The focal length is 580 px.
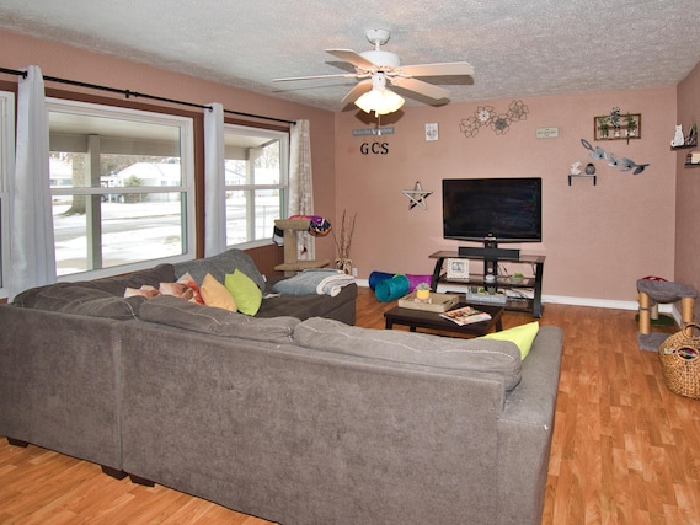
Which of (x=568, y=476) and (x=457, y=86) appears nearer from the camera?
(x=568, y=476)

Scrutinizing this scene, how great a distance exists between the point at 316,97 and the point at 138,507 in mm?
4849

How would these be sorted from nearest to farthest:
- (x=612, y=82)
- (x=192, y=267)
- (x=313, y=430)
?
(x=313, y=430) < (x=192, y=267) < (x=612, y=82)

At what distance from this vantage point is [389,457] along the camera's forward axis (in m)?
2.12

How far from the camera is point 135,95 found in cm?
462

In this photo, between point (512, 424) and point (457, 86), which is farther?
point (457, 86)

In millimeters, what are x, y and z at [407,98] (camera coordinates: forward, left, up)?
(6568, -661, 1870)

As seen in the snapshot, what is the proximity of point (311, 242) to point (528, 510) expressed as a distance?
5291mm

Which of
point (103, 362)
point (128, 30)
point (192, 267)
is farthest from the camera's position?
point (192, 267)

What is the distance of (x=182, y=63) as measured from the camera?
4675 mm

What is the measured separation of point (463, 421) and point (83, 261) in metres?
3.56

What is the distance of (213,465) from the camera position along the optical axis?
251 centimetres

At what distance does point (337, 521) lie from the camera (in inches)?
88.7

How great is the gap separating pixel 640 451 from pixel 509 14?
2580 millimetres

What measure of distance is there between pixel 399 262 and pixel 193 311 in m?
5.17

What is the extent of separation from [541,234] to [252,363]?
16.7ft

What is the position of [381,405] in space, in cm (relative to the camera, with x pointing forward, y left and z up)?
(213, -12, -53)

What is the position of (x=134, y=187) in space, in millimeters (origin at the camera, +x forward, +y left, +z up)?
(4830, 1795, 626)

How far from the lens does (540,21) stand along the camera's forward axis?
138 inches

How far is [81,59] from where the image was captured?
4.20 metres

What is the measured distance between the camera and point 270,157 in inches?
264

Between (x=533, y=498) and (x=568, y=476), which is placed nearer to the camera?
(x=533, y=498)

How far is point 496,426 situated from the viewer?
1.94m
